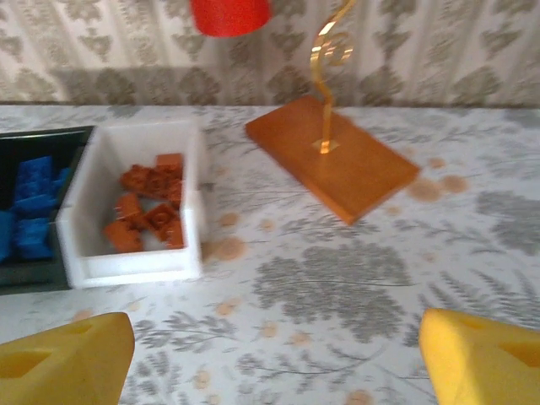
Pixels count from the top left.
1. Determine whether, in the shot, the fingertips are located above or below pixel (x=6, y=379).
Above
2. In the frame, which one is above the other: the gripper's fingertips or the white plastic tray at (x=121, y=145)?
The white plastic tray at (x=121, y=145)
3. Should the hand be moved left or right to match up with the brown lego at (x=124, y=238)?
Left
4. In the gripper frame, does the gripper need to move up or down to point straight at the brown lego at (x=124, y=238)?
Down
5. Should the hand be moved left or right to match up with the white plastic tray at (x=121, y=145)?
Left
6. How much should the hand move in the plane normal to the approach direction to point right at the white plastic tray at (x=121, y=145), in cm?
Left: 17.9 centimetres; down: 3.2 centimetres
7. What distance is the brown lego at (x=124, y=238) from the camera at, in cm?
33.0 centimetres
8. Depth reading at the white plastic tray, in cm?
39.1 centimetres
